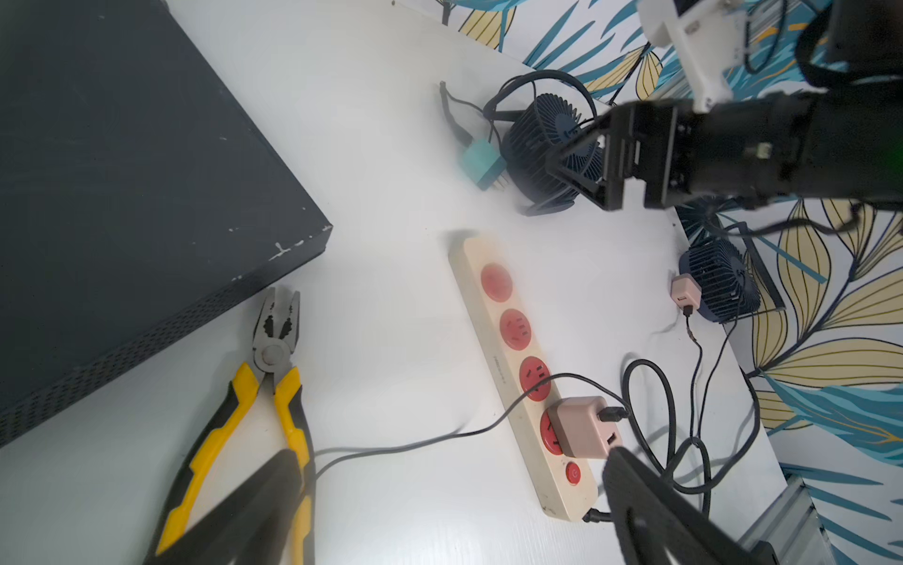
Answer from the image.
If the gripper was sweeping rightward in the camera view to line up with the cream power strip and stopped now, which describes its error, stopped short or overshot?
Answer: stopped short
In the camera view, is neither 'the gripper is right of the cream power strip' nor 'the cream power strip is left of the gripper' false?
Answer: no
